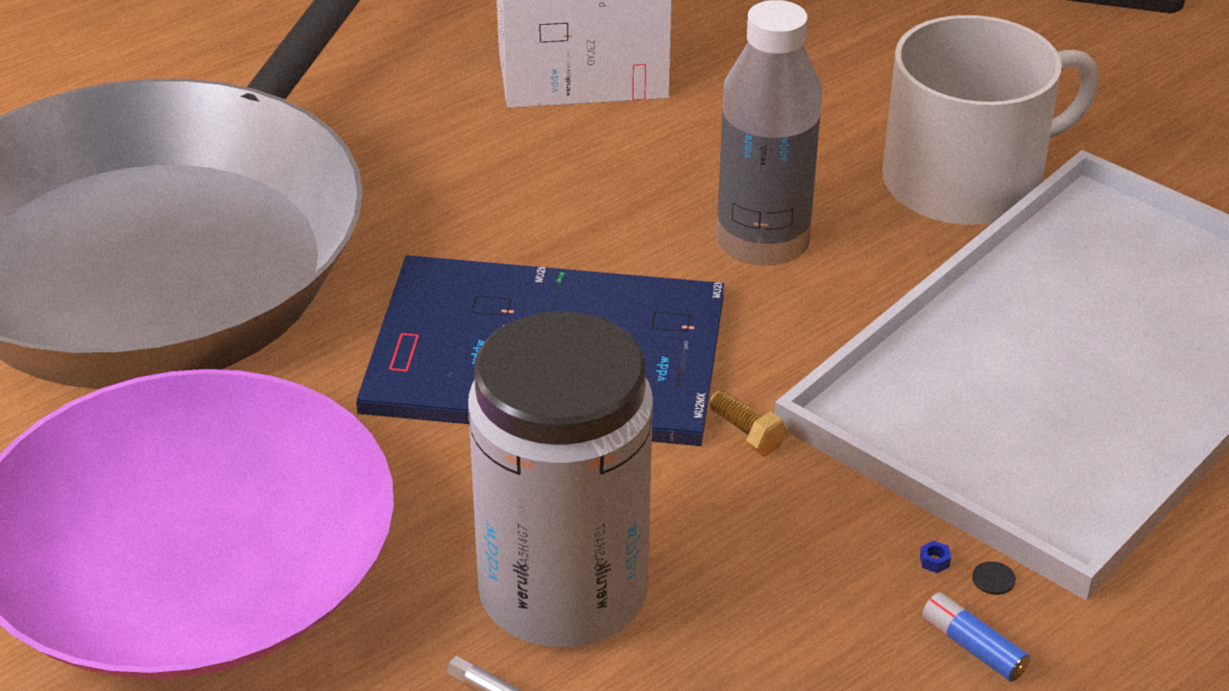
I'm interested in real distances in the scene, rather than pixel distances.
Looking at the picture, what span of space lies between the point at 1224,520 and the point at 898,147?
29.1 cm

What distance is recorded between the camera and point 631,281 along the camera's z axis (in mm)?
1108

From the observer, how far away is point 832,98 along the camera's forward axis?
1.26 meters

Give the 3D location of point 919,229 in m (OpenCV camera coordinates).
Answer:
(0.169, -0.064, 1.158)

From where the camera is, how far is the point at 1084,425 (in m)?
1.03

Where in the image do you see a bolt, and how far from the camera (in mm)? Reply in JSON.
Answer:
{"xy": [751, 422], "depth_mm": 1018}

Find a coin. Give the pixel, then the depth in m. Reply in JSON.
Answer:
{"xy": [994, 578], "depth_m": 0.955}

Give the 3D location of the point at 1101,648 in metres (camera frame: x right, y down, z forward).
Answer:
(0.216, 0.134, 0.926)

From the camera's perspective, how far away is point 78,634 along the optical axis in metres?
0.92

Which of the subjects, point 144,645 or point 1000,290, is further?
point 1000,290

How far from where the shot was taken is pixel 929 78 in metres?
1.20

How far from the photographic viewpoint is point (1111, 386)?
105.5 cm

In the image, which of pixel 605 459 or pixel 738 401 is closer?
pixel 605 459

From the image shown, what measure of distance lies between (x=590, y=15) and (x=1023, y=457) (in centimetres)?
37.9

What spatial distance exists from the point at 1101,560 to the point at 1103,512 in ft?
0.15

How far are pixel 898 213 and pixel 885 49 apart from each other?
0.17 metres

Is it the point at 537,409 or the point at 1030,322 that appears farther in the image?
the point at 1030,322

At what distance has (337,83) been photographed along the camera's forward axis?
4.155 feet

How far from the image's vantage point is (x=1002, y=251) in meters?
1.14
